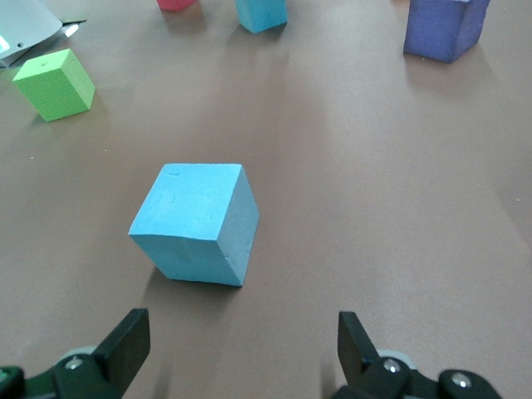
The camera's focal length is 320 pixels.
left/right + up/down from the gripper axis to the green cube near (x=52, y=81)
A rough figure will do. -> The alignment correction needed for the green cube near (x=52, y=81) in gripper coordinates is 25 centimetres left and 18 centimetres up.
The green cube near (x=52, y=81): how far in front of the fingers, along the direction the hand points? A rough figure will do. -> The along-axis distance from the fingertips to the green cube near (x=52, y=81) works out to 26 centimetres.
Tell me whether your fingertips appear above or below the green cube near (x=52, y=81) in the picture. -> In the picture, the fingertips are below the green cube near (x=52, y=81).
